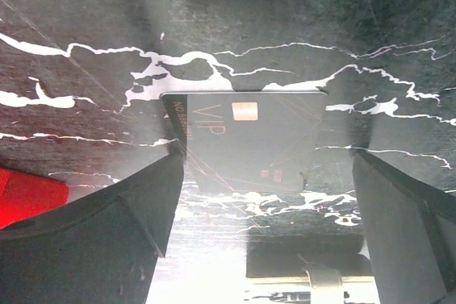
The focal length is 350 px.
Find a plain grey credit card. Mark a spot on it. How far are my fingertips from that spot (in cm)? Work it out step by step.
Where the fingertips would meet: at (267, 161), depth ≈ 14.9 cm
Plain grey credit card: at (246, 131), depth ≈ 13.1 cm
Forward = object depth − fingertip depth = 13.1 − 14.9 = -1.8 cm
Right of the fingertips ≈ -0.8 cm
Down from the fingertips ≈ -1.4 cm
Distance = √(forward² + right² + down²) = √((-1.8)² + (-0.8)² + (-1.4)²) = 2.4 cm
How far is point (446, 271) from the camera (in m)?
0.069
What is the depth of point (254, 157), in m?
0.150
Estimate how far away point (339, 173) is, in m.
0.166
